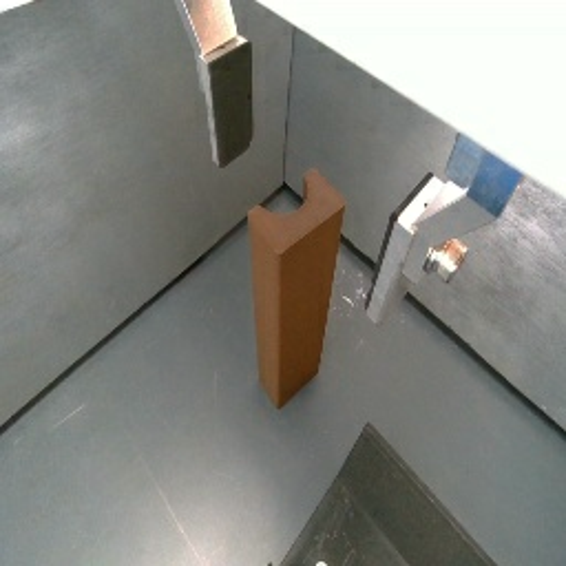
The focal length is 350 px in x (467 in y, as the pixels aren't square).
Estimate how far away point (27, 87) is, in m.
0.279
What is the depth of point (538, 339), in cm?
28.3
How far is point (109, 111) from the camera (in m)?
0.310
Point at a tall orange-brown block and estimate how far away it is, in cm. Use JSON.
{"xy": [292, 290], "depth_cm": 20.0}
